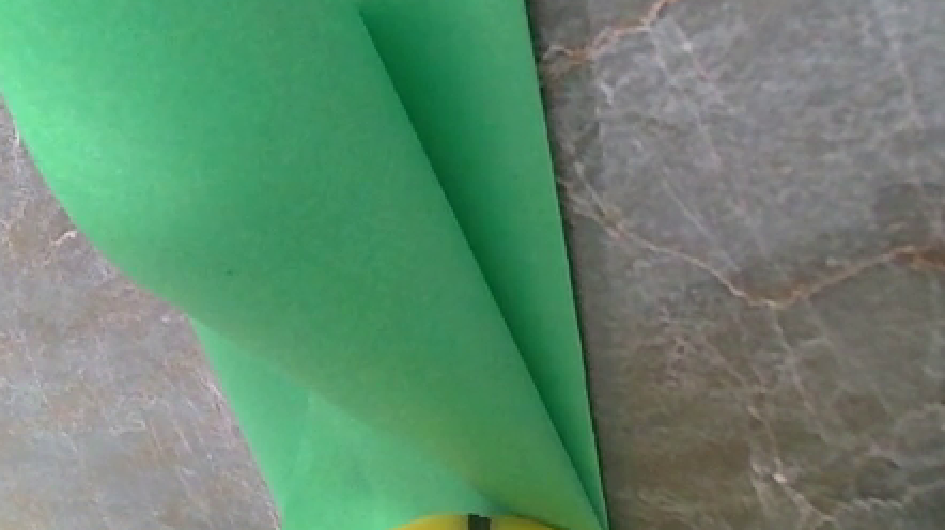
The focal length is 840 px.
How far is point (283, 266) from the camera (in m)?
0.065
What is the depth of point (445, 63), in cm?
7.5
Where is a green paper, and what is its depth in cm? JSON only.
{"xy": [195, 84], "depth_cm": 5.9}
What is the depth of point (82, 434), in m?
0.156
